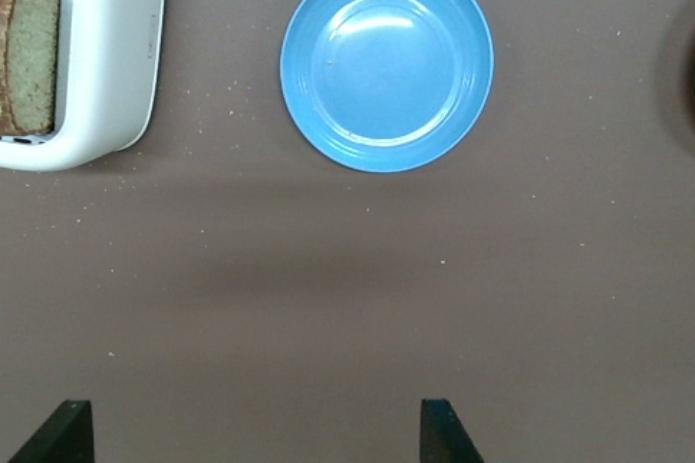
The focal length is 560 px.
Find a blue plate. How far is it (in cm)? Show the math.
Pixel: (388, 62)
Edges: (280, 64), (494, 64)
Span in the image = 494 − 280 = 214 px
Physical span ≈ 19.8 cm
Depth = focal length × physical span ÷ span in the image = 560 × 19.8 ÷ 214 = 51.8 cm
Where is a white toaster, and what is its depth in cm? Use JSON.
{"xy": [109, 10], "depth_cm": 39.2}
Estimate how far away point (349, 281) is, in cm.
60.0
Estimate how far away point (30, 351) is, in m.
0.626
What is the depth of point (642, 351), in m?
0.615
